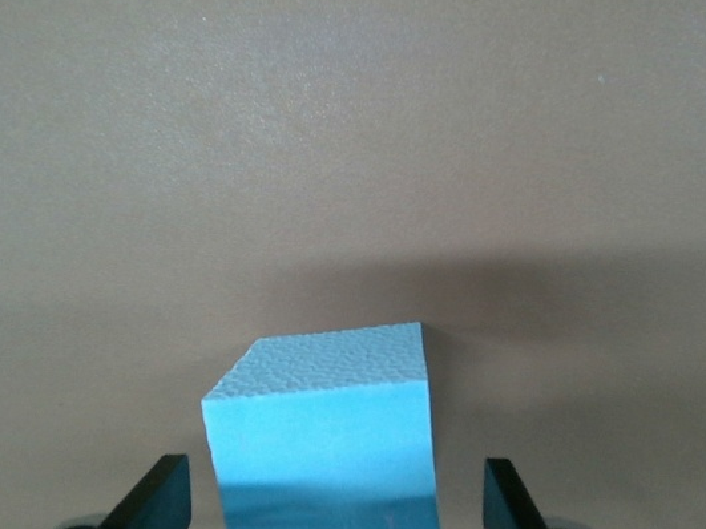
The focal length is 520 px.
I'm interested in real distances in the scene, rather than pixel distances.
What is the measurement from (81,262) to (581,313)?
181 millimetres

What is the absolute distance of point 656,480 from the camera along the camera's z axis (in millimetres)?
183

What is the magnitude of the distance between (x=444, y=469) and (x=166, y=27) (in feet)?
0.607

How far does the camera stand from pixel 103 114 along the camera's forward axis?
0.183m

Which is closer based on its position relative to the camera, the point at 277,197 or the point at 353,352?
the point at 353,352

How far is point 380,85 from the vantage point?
0.173 m

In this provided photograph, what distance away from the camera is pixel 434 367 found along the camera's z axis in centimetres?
18.5

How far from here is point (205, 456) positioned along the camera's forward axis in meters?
0.197

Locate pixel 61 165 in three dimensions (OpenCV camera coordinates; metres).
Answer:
(-0.103, -0.035, 0.186)

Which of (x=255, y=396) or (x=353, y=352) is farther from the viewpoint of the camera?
(x=353, y=352)

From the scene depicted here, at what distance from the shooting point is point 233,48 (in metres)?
0.176

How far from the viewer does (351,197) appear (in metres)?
0.179

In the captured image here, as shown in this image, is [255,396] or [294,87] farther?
[294,87]

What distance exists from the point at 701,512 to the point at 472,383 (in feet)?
0.331

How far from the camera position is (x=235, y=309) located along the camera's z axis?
188mm

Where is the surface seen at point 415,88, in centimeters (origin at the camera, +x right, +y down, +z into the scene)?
(2.1, -5.9, 17.2)

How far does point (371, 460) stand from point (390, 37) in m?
0.132

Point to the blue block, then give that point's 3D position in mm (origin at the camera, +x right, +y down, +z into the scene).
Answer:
[326, 495], at (-7, 57, 126)
